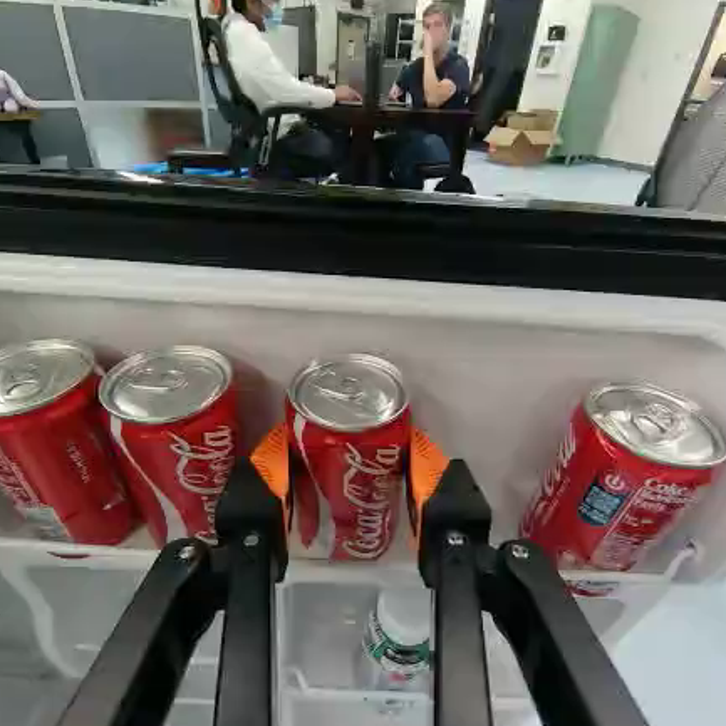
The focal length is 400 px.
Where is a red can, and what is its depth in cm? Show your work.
Pixel: (347, 404)
Opposite edges: (295, 456), (406, 456)
Span in the image = 406 - 295 = 111 px
Physical span ≈ 4.8 cm
Depth = focal length × physical span / span in the image = 400 × 4.8 / 111 = 17.3 cm
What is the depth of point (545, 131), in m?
5.481
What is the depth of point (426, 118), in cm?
207.5
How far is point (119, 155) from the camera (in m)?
3.002
